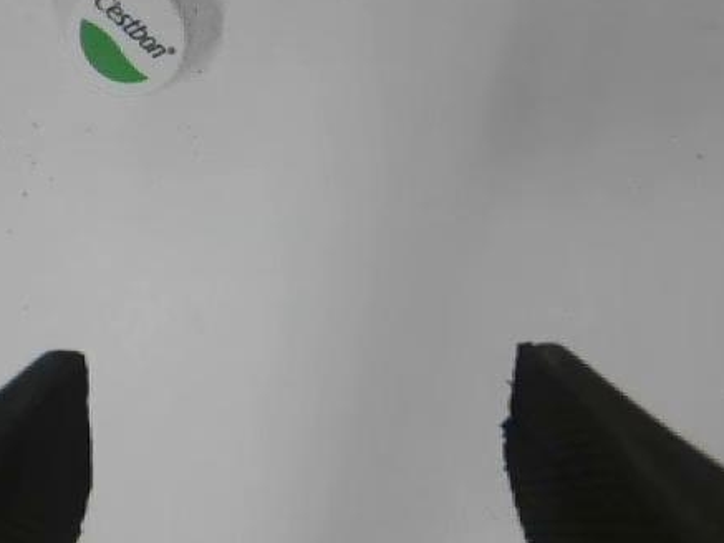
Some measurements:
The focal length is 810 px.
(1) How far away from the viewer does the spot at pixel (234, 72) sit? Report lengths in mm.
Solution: 220 mm.
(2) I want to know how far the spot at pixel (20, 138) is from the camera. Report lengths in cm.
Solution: 21.8 cm.
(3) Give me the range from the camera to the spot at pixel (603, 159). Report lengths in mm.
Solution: 241 mm.
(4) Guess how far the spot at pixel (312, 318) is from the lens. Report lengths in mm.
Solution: 245 mm.
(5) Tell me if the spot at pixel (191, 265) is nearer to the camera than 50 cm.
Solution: Yes.
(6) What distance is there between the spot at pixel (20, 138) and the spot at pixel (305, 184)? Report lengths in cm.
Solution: 8.0 cm.
